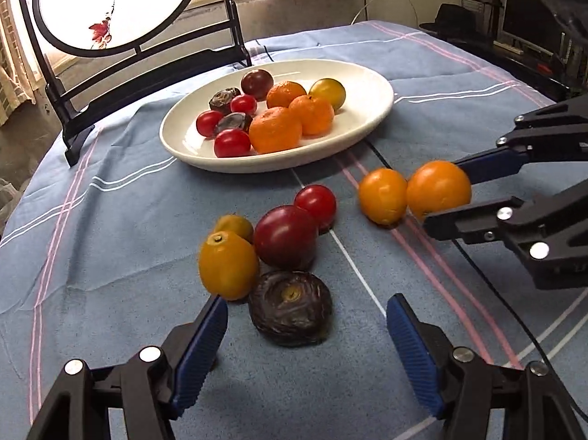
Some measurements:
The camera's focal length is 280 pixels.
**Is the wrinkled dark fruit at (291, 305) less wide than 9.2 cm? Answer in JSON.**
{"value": true}

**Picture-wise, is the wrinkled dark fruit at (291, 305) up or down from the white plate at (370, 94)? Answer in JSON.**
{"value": "down"}

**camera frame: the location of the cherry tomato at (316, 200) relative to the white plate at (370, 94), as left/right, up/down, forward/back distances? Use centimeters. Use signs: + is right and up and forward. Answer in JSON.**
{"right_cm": -6.6, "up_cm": -13.4, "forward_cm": -10.8}

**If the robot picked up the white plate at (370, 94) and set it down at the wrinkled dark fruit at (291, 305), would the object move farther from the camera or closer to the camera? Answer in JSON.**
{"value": "closer"}

